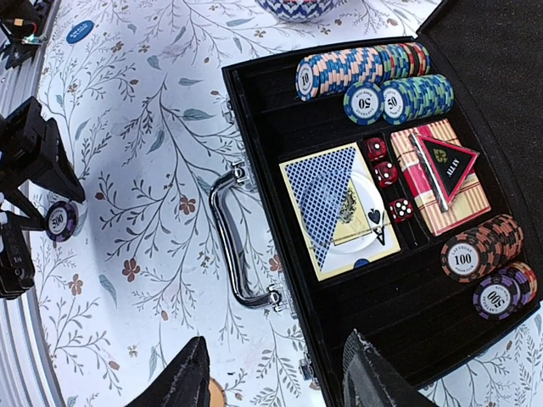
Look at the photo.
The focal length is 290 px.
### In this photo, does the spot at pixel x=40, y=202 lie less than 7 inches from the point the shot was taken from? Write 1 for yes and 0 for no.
0

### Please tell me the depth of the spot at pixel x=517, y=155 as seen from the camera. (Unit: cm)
18.5 centimeters

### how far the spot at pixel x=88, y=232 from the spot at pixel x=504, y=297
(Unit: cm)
36.0 centimeters

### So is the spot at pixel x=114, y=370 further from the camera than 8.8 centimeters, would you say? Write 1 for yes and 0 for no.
1

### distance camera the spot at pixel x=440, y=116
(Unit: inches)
9.0 inches

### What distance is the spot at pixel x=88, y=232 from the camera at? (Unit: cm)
22.8 centimeters

